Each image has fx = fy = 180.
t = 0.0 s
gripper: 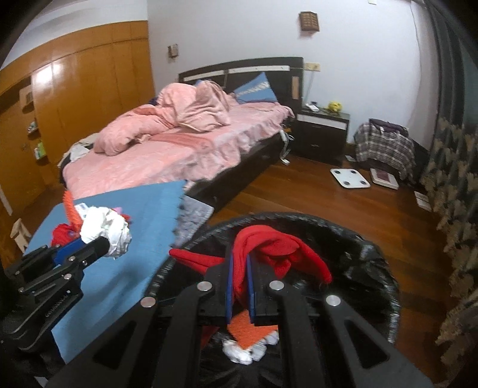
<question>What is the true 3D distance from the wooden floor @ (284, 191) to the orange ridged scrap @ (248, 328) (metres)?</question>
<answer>1.13 m</answer>
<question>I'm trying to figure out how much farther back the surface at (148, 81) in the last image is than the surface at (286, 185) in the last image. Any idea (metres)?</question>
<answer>1.31 m</answer>
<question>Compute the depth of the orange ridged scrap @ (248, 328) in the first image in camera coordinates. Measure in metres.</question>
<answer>0.26 m</answer>
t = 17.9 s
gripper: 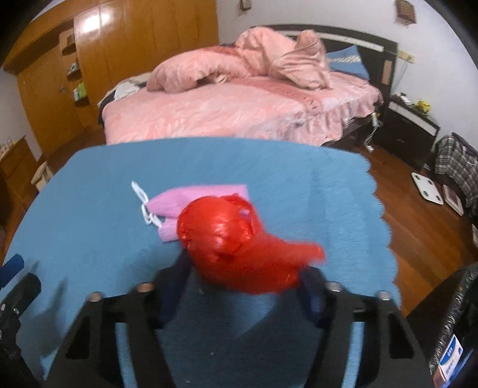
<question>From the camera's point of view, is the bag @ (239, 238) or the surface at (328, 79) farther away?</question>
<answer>The surface at (328, 79)</answer>
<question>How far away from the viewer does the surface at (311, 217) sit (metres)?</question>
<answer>0.15 m</answer>
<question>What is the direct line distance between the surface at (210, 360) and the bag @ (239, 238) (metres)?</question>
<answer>0.08 m</answer>
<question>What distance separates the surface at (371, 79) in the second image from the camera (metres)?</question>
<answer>1.05 m</answer>
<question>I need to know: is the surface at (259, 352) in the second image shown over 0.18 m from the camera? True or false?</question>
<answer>False</answer>
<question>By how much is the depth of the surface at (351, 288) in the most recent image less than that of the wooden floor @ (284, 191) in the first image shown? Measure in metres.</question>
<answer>1.20 m</answer>
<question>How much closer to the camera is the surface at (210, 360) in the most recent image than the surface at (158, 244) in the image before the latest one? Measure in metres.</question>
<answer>0.23 m</answer>
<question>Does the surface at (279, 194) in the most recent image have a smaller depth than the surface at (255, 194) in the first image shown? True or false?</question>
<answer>True</answer>
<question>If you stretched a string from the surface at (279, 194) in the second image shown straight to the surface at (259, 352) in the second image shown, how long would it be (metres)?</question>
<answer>0.13 m</answer>
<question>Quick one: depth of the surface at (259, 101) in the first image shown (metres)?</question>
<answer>1.64 m</answer>
